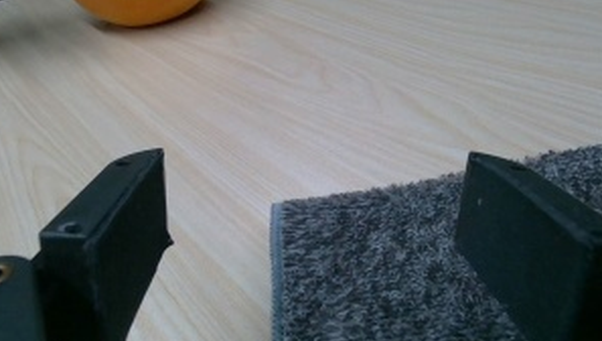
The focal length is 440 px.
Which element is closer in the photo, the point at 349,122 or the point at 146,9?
the point at 349,122

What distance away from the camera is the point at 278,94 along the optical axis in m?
0.283

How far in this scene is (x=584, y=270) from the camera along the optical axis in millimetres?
70

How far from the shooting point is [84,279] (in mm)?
63

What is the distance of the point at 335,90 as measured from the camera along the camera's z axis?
0.278m

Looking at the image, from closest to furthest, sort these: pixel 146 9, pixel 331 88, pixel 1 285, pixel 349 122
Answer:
pixel 1 285
pixel 349 122
pixel 331 88
pixel 146 9

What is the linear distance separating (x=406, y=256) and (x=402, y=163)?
0.069 m

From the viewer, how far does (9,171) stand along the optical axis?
0.846ft

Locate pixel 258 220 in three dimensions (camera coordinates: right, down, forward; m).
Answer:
(-0.020, 0.023, 0.207)

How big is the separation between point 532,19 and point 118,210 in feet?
1.076

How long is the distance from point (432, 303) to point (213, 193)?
118mm

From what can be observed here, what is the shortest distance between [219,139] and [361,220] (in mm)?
112

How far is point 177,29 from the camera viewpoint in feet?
1.258

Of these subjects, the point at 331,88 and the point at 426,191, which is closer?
the point at 426,191

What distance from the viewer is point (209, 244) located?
0.200 m

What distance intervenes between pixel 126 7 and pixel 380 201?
0.300 m

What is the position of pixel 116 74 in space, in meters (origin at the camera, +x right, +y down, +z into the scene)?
(-0.146, -0.076, 0.335)

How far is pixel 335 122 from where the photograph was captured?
25.4 centimetres

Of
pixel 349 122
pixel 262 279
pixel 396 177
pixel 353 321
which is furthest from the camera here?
pixel 349 122

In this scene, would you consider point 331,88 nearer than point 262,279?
No

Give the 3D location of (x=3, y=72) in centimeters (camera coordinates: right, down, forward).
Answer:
(-26.4, -8.7, 36.6)

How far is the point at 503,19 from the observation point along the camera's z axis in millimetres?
318

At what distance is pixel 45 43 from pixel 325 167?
33.5cm
